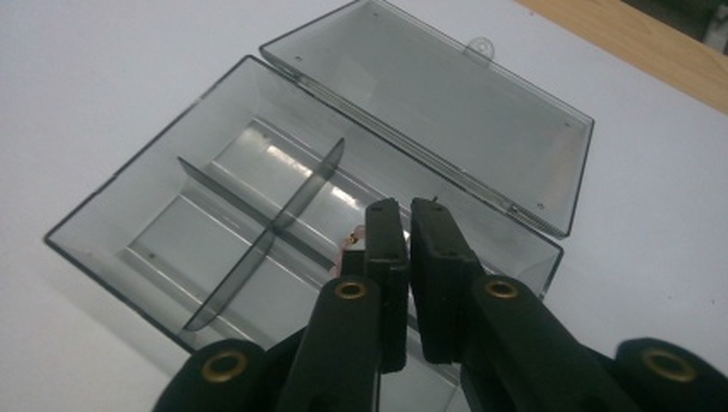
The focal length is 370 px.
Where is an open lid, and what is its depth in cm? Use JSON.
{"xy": [430, 95], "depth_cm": 24.6}
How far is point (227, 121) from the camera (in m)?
0.204
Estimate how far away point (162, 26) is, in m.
0.249
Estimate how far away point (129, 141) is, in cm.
21.4
